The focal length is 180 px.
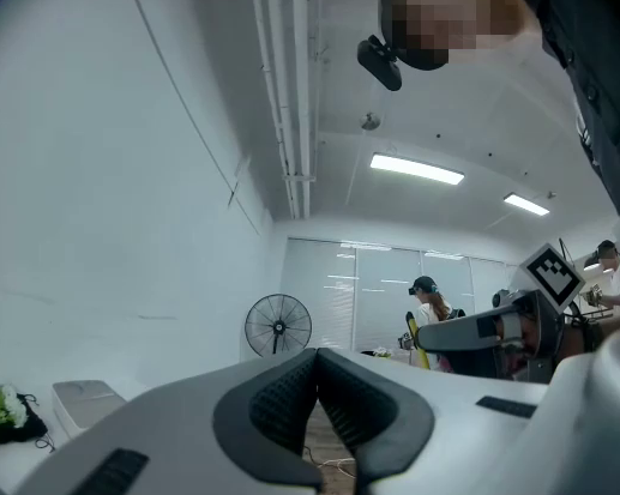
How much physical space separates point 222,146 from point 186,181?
0.509 metres

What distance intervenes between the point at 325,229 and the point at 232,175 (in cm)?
169.5

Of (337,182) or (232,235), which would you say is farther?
(337,182)

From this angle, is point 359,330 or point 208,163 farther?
point 359,330

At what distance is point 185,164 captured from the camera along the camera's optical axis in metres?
0.878

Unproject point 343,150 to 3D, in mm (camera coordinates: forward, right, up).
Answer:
(2637, 513, 1525)

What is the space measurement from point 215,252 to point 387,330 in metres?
2.373

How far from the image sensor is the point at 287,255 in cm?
266.0

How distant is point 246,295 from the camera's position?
194.2 centimetres

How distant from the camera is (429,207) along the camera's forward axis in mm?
3075

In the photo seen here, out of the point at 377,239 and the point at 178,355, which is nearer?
the point at 178,355

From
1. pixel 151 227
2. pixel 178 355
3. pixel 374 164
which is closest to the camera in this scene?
pixel 151 227

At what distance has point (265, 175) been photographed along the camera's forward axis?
7.531ft

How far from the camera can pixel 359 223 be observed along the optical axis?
2.894 meters

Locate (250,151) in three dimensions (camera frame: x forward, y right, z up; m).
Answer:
(1.738, -0.623, 1.004)

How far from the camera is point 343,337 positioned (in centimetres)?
224.4

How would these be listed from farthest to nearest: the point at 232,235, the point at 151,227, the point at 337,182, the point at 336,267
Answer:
the point at 337,182 > the point at 336,267 > the point at 232,235 > the point at 151,227

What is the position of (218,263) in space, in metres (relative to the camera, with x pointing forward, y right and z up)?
(1.362, -0.730, -0.118)

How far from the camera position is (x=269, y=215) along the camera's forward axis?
104.13 inches

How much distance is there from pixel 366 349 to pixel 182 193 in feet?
8.515

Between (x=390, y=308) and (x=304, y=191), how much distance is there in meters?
2.044

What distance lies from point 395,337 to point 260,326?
1.853 m

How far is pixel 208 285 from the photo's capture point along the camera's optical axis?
121.1 cm
